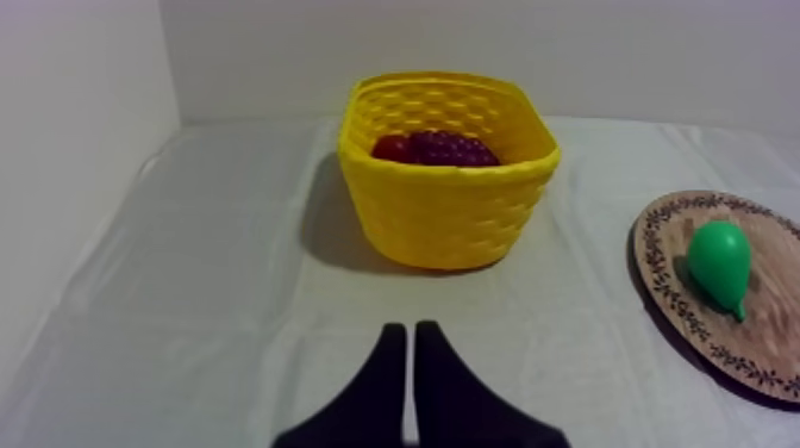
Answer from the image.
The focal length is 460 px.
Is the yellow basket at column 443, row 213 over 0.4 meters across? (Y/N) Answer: N.
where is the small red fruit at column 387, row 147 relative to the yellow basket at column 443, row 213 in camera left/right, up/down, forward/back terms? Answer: Left 0.050 meters, up 0.083 meters, forward 0.158 meters.
